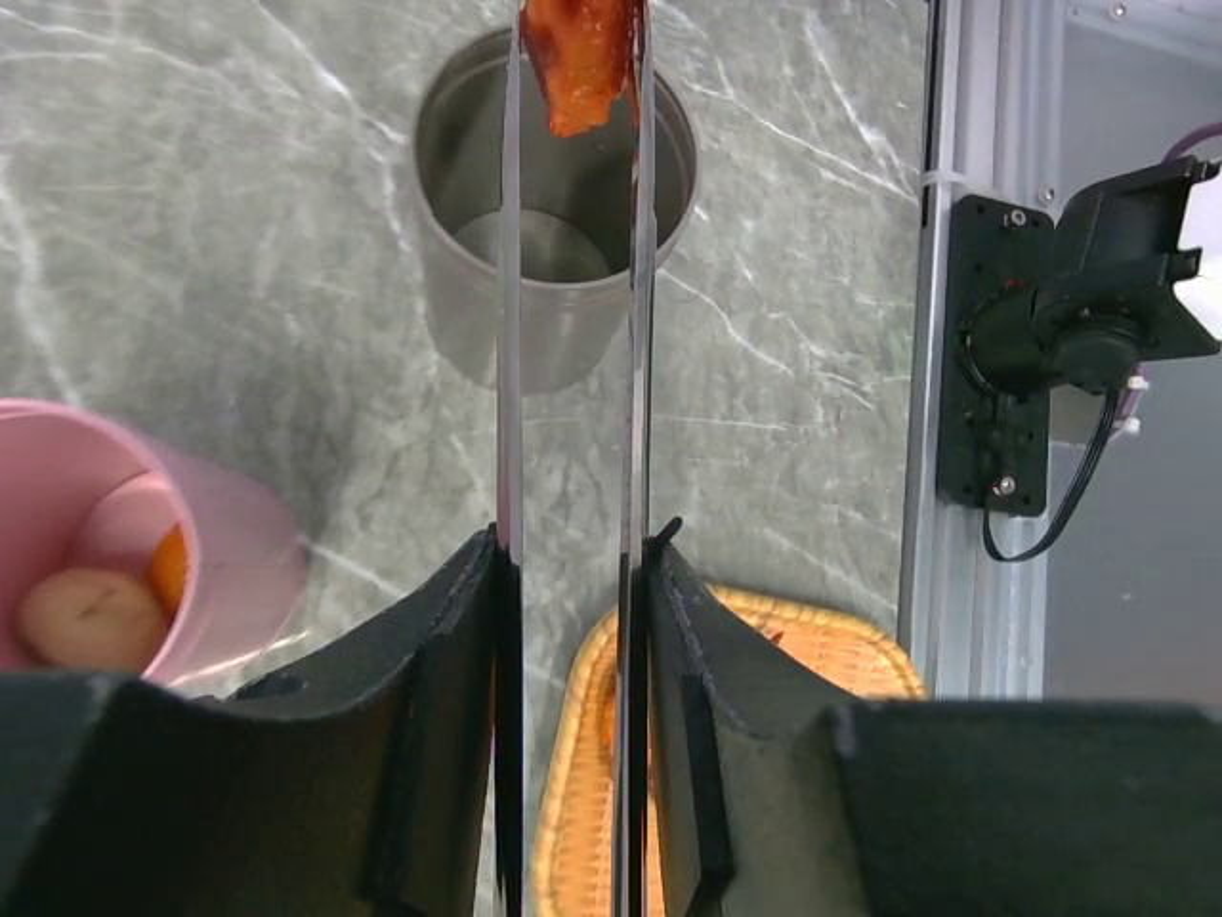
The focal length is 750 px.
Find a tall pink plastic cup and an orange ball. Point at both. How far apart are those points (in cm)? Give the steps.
Tall pink plastic cup: at (239, 554), depth ~ 26.2 cm
Orange ball: at (172, 568), depth ~ 32.5 cm
Gap across the image ~ 6.2 cm
Depth gap = 32.5 - 26.2 = 6.3 cm
Distance = sqrt(gap across the image**2 + depth gap**2) = sqrt(6.2**2 + 6.3**2) = 8.8 cm
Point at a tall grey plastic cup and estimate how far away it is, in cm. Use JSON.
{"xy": [461, 316], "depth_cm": 31.7}
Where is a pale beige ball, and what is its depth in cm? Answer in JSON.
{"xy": [88, 616], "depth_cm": 29.5}
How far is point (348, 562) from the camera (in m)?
0.377
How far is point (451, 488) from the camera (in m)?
0.392
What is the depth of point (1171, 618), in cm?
46.5
